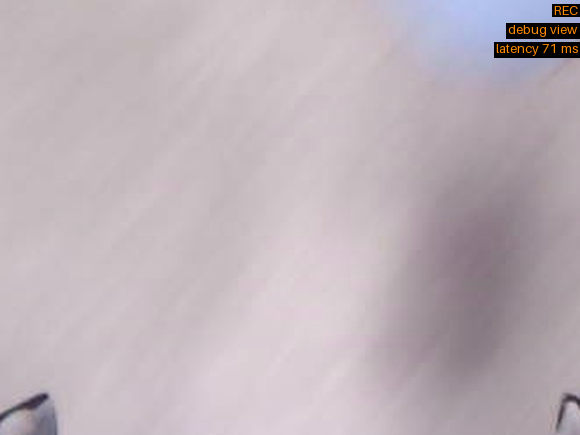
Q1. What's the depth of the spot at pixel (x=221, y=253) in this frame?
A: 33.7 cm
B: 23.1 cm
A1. B

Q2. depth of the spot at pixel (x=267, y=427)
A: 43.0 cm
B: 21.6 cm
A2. B

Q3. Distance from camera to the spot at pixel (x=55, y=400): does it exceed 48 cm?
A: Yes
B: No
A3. B

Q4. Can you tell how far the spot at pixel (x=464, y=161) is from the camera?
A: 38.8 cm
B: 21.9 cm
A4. B

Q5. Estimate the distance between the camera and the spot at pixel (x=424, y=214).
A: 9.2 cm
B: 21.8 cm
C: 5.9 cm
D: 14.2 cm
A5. B

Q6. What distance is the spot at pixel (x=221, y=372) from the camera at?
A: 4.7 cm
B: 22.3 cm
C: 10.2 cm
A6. B

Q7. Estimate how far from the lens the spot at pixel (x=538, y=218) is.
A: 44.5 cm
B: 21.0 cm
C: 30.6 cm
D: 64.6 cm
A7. B

